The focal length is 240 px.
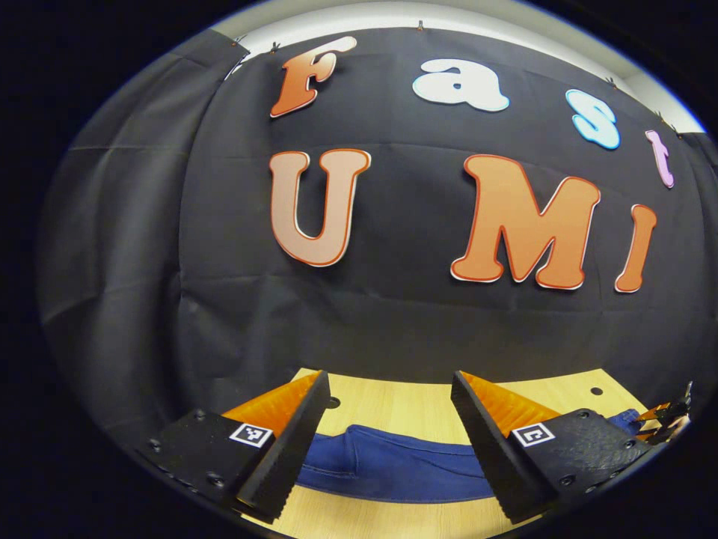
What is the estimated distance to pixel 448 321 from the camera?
21.1cm

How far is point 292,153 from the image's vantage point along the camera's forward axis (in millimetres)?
211

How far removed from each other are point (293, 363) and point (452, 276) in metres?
0.22

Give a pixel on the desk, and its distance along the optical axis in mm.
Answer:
(399, 409), 206 mm

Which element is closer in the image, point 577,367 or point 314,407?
point 314,407

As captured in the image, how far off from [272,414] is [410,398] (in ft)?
0.60

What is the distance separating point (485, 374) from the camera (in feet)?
0.72

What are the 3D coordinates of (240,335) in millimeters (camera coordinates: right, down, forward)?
(-148, 88, 258)

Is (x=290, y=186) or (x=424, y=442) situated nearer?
(x=424, y=442)

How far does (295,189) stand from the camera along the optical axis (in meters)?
0.22

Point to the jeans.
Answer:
(391, 467)

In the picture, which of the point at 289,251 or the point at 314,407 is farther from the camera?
the point at 289,251

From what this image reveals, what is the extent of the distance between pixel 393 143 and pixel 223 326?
0.942 ft

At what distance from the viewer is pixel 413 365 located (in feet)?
0.78

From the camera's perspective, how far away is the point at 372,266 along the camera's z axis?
0.697ft

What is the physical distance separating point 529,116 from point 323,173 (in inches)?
8.17

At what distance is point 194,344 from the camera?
238 mm

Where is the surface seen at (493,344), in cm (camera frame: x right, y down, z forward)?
(13.6, 8.9, 20.7)

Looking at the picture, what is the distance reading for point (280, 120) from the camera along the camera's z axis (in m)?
0.21
